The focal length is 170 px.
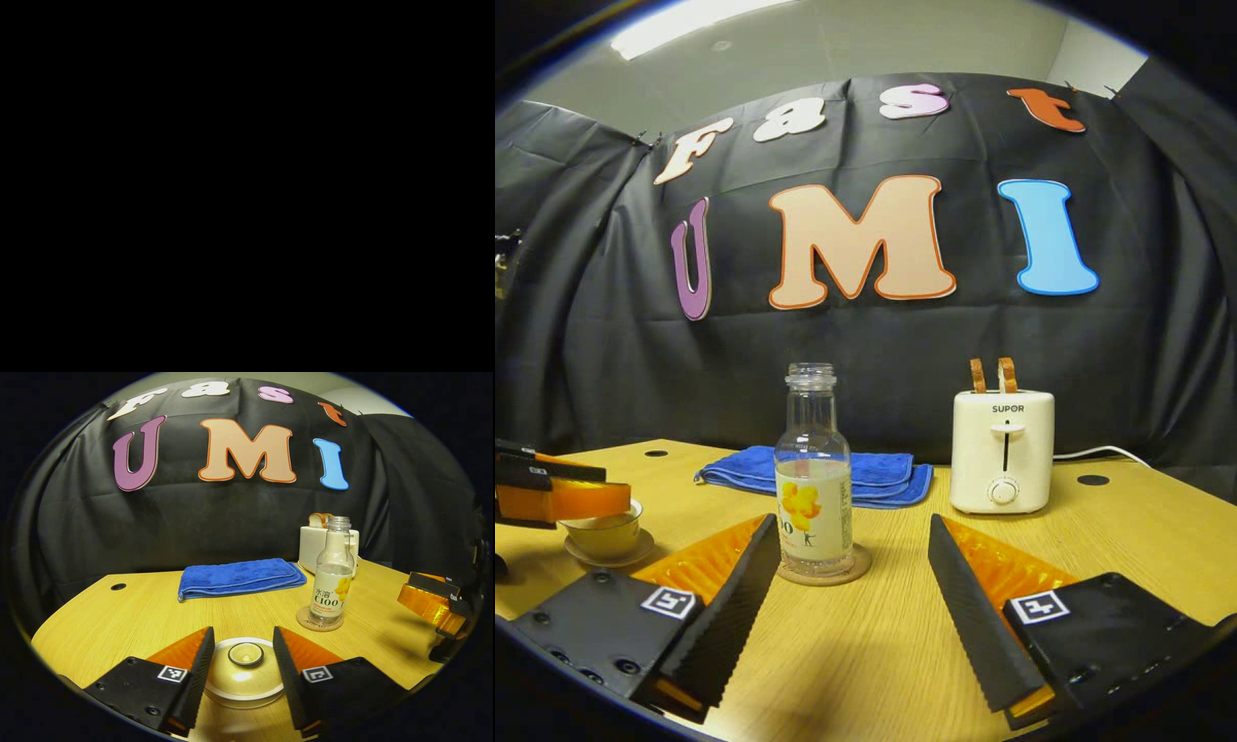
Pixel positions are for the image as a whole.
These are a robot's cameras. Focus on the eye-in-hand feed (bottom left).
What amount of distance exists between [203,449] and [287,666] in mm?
619

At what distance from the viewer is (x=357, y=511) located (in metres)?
0.59

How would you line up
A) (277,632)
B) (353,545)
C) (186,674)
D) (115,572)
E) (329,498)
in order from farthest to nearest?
(329,498) > (115,572) > (353,545) > (277,632) > (186,674)

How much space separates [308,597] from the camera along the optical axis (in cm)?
34.7

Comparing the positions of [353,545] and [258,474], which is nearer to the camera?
[353,545]

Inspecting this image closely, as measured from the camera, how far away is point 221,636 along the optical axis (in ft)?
0.74

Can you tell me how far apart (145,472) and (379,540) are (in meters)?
1.07

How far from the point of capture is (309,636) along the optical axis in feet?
0.69

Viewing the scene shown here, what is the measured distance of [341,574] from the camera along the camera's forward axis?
19.8 cm

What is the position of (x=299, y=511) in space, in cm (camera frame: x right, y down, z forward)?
(19.3, -19.0, 56.2)

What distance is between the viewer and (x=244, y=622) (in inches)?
10.58

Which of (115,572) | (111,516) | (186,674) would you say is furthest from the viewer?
(115,572)

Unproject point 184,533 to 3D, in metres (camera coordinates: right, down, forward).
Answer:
(-0.203, -0.088, 0.509)

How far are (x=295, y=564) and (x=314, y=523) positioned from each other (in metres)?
0.19

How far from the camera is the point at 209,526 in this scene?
518 millimetres

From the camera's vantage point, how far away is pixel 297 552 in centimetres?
61.5

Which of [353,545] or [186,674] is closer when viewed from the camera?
[186,674]

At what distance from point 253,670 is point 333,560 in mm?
182

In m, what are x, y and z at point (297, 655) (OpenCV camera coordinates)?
(0.035, 0.076, 0.089)

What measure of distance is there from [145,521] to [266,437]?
54.2 centimetres

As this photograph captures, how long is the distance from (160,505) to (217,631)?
0.46 metres

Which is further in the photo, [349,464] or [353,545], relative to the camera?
[349,464]

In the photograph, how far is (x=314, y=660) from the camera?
0.260 ft
